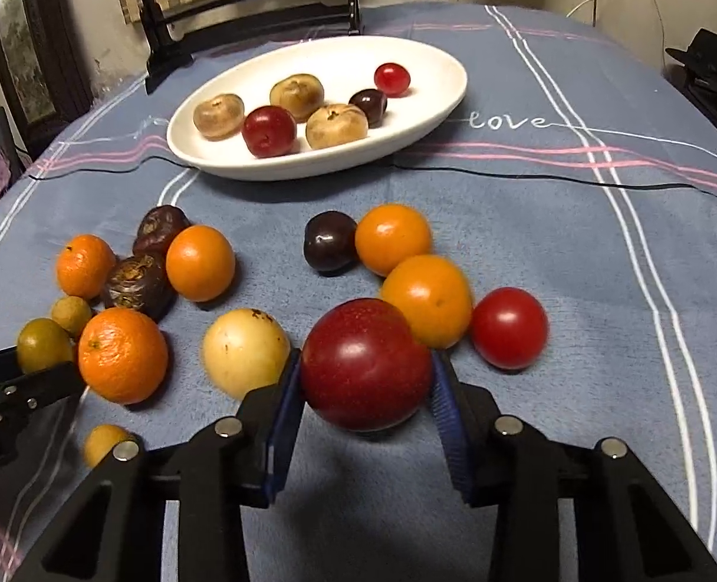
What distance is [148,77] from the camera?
1.452 ft

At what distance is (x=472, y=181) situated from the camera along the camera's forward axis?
208 millimetres

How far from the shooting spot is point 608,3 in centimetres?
65.0

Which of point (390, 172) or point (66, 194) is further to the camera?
point (66, 194)

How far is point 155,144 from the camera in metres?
0.28

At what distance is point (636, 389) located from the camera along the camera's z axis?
0.12 m

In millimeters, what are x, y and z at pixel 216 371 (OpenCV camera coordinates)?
(-55, 32, 130)

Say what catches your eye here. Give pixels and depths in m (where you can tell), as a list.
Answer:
- table (640,293): 0.147 m
- hat (707,52)

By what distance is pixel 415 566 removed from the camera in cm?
10.0

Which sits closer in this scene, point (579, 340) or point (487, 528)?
point (487, 528)

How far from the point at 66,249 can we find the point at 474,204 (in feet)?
0.86

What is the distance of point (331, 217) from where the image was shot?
17.7 centimetres

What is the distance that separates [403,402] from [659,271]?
6.55 inches

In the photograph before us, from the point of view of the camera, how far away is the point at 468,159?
222mm

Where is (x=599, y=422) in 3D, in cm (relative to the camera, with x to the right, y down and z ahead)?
(9.7, 5.6, 11.7)

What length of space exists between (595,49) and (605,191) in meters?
0.34

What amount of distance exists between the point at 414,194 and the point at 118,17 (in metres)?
1.61

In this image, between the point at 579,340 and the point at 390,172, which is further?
the point at 390,172
